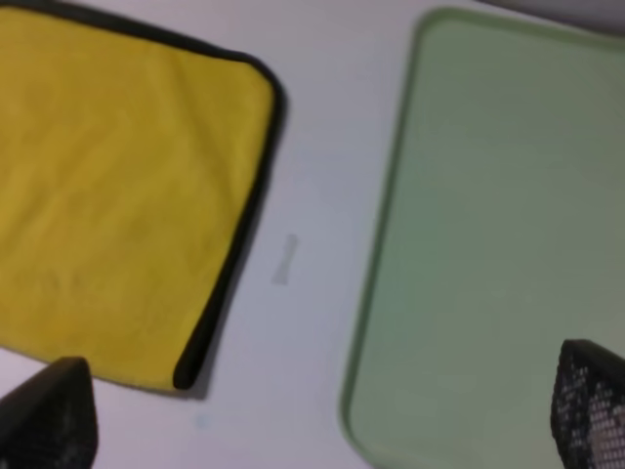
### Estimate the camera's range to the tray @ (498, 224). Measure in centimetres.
46.2 centimetres.

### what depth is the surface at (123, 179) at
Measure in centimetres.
45.7 centimetres.

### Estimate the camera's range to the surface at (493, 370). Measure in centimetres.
42.0 centimetres.

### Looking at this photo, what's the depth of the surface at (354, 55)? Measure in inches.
20.3 inches.

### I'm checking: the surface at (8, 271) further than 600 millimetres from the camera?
Nope.

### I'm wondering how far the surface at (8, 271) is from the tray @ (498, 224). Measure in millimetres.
362 millimetres.

